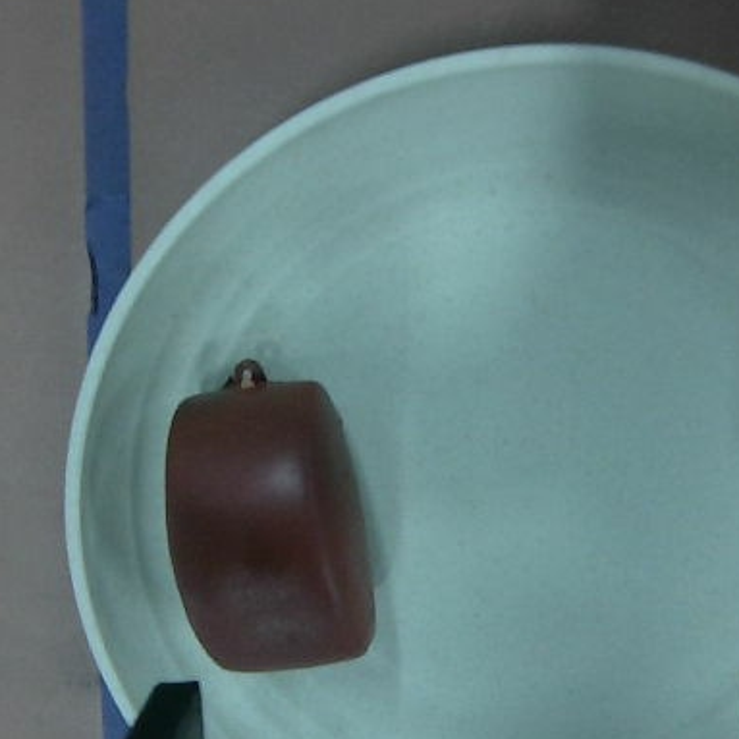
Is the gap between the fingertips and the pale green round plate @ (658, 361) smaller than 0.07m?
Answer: No.
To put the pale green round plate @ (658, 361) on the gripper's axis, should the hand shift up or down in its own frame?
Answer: Up.
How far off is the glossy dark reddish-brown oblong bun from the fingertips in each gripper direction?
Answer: Left by 0.039m, up by 0.036m, forward by 0.016m.
